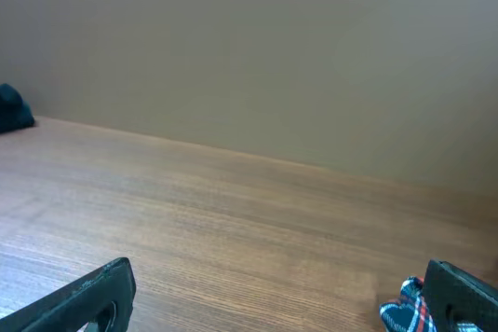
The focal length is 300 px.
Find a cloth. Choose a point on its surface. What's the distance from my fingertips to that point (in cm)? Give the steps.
Where the fingertips would meet: pixel (285, 274), depth ≈ 9.5 cm
Cloth: pixel (11, 111), depth ≈ 62.7 cm
Forward = object depth - fingertip depth = 62.7 - 9.5 = 53.2 cm
Right of the fingertips ≈ -57.6 cm
Down from the fingertips ≈ -14.3 cm
Distance = sqrt(forward^2 + right^2 + down^2) = sqrt(53.2^2 + (-57.6)^2 + (-14.3)^2) = 79.7 cm
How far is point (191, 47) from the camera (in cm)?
57.9
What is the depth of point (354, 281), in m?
0.352
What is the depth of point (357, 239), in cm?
42.5
